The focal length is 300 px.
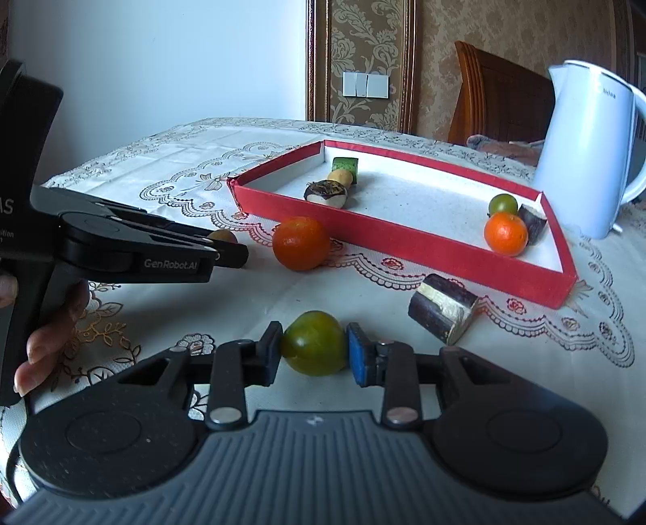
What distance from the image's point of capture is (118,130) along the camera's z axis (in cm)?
96.9

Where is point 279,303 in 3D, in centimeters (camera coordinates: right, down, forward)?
(-2.2, 3.2, 19.6)

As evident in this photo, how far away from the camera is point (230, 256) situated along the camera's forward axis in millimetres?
202

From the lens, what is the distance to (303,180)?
1.205 ft

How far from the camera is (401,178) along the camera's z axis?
37.7 cm

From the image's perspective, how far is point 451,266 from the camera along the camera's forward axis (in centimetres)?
21.2

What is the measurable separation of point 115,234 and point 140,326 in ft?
0.29

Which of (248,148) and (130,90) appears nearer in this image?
(248,148)

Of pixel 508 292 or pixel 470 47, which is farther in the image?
pixel 470 47

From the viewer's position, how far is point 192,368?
86 mm

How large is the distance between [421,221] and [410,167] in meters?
0.12

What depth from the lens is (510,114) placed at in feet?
3.37

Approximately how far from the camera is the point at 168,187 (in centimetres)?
36.8

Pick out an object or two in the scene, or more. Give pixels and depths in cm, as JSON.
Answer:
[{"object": "green fruit", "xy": [314, 342], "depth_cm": 12.2}, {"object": "dark cut chunk", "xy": [442, 313], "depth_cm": 15.5}]

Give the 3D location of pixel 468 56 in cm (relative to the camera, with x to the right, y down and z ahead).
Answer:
(63.7, -81.4, 91.1)

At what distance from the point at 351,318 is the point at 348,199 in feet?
0.57

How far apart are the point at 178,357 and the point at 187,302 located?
12.0cm

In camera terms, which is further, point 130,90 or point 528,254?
point 130,90
